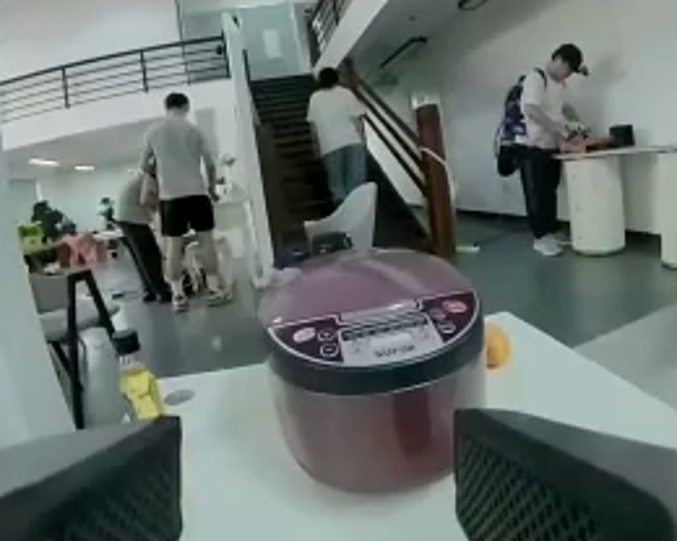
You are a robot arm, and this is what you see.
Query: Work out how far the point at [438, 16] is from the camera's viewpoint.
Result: I'd say 154.9 in.
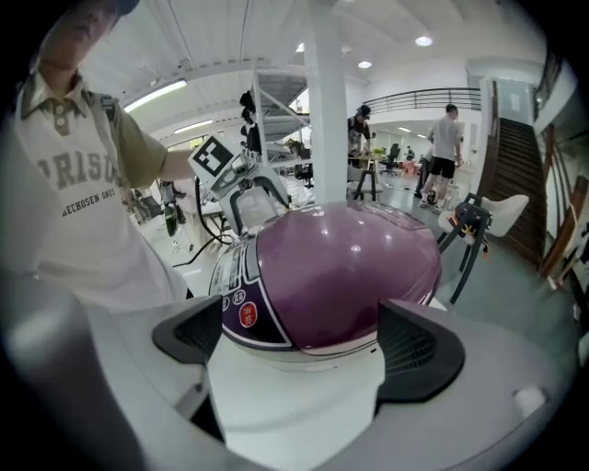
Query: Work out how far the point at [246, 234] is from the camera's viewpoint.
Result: I'd say 9.9 in.
